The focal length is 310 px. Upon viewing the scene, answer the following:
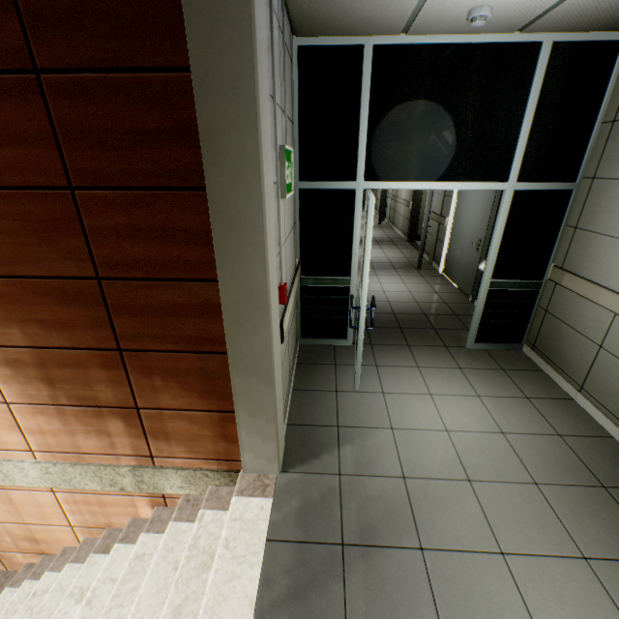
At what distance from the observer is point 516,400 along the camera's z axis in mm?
3219

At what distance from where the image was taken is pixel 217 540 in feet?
7.14

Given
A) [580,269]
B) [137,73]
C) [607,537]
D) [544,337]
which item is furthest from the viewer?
[544,337]

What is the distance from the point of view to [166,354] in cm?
205

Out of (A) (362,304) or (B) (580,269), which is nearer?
(A) (362,304)

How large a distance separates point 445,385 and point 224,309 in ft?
8.86

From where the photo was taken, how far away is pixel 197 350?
2.03 m

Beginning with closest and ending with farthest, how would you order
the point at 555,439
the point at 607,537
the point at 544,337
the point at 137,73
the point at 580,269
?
the point at 137,73 < the point at 607,537 < the point at 555,439 < the point at 580,269 < the point at 544,337

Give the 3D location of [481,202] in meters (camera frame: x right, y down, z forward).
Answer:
(2.94, -1.83, 5.29)

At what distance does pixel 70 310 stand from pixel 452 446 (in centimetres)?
309

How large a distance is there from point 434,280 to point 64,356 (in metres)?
6.29

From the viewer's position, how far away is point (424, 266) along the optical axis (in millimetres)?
7523

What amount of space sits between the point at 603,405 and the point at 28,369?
483cm

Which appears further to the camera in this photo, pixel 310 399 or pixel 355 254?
pixel 355 254

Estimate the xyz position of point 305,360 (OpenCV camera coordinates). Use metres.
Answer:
(-0.05, 0.64, 3.89)

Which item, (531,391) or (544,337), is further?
(544,337)

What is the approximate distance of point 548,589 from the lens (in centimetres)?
179

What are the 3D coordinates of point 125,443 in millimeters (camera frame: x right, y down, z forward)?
(-1448, 1052, 2432)

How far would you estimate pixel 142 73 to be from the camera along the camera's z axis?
1410mm

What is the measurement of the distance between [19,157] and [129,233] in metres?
0.61

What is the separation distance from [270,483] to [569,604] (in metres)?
1.89

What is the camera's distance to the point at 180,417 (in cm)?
229

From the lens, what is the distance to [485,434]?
9.23ft
